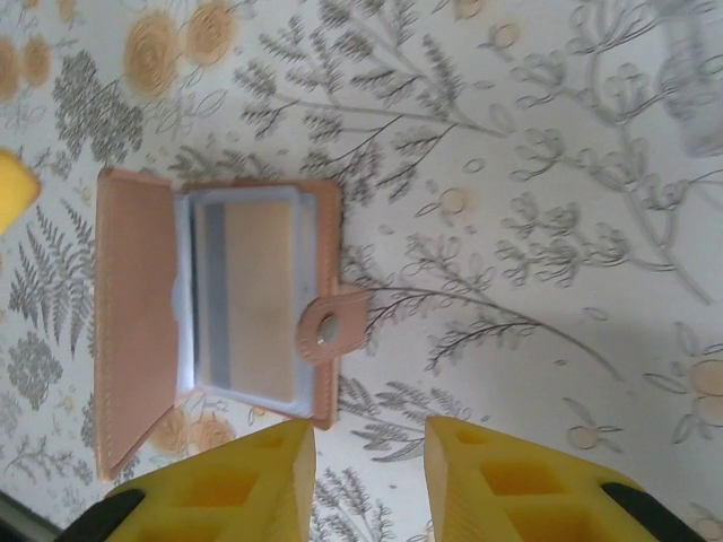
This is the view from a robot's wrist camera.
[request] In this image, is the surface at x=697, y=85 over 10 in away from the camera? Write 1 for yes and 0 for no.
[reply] 0
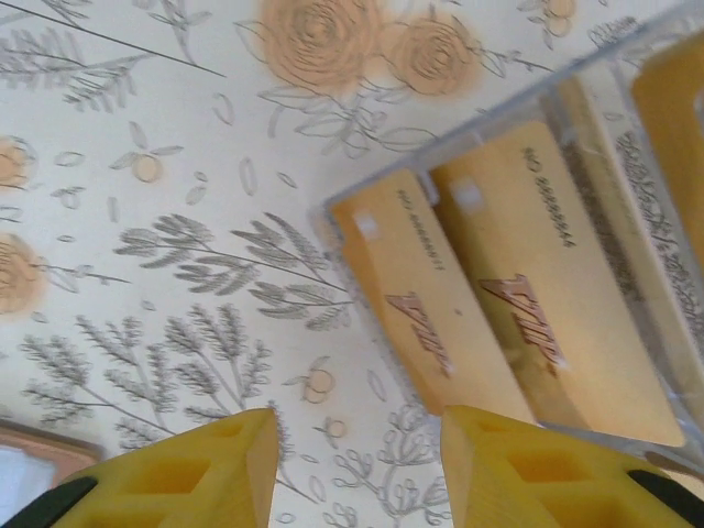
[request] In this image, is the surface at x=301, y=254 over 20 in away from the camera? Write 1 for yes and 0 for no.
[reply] 0
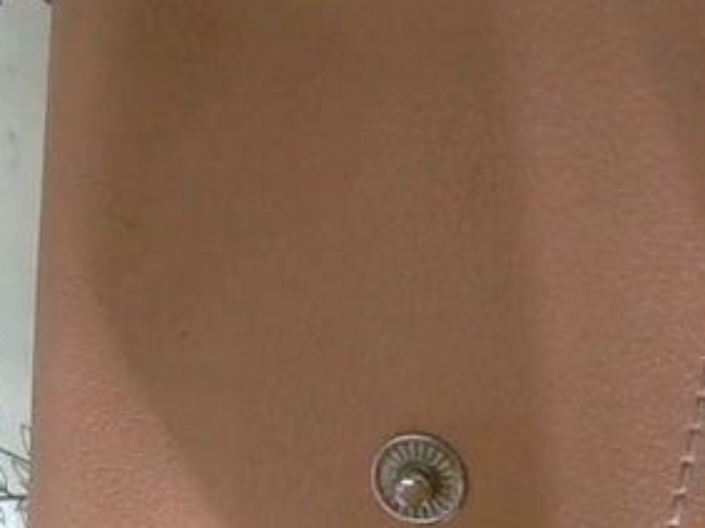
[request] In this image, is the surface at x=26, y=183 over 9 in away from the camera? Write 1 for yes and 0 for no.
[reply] 0
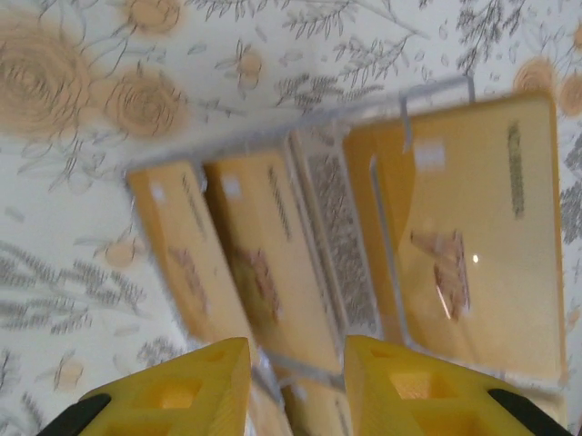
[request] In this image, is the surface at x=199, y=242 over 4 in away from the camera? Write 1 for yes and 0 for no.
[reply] 1
